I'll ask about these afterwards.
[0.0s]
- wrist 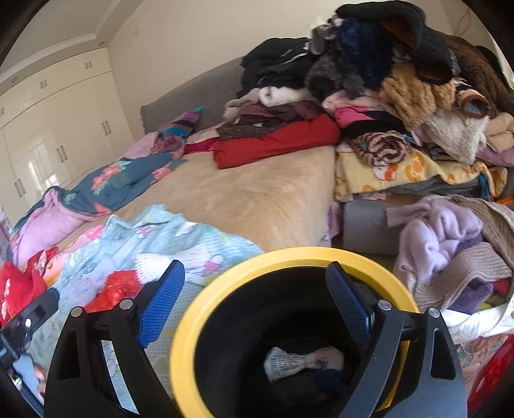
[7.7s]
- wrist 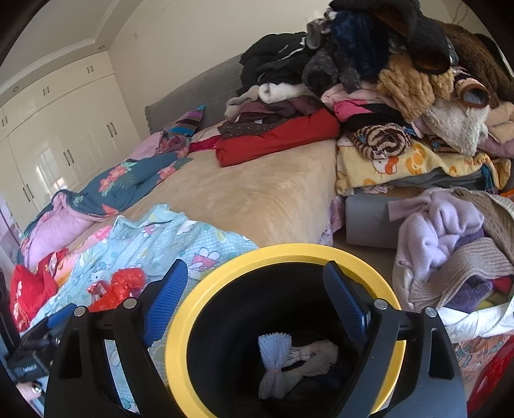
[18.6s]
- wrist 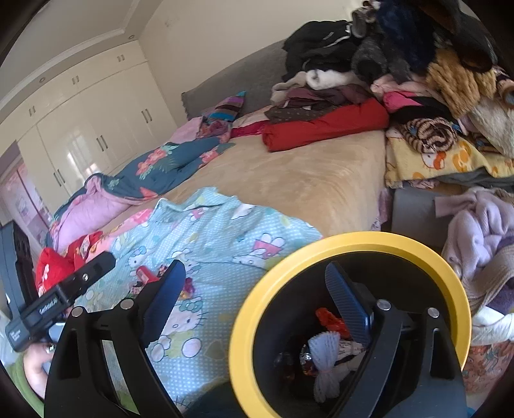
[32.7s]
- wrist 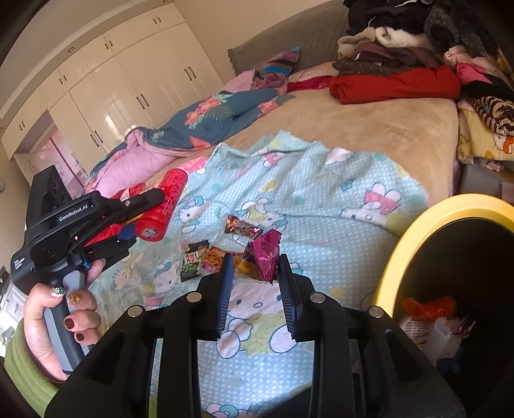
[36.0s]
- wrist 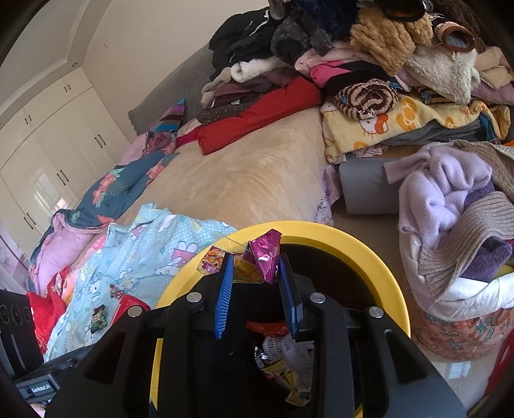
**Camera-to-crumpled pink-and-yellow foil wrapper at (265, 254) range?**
116 mm

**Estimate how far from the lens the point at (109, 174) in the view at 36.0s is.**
904 mm

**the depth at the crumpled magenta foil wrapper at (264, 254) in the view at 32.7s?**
115 mm

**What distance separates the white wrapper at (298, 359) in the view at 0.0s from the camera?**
294 mm

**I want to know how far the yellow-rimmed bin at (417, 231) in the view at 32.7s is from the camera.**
143 mm

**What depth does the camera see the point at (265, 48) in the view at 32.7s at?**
1372 mm

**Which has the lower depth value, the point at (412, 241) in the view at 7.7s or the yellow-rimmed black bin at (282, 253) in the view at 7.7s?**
the yellow-rimmed black bin at (282, 253) in the view at 7.7s

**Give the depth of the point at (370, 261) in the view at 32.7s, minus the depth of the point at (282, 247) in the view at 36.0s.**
-49 mm

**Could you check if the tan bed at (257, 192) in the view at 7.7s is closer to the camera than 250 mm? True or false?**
false

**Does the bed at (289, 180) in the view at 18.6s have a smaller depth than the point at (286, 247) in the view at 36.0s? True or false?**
false

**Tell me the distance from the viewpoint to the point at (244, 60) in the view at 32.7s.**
1666 mm

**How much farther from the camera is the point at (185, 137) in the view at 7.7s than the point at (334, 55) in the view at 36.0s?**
837 mm

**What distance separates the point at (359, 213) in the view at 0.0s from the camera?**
646 mm

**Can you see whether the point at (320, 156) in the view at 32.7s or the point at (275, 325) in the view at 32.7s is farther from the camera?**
the point at (320, 156) in the view at 32.7s

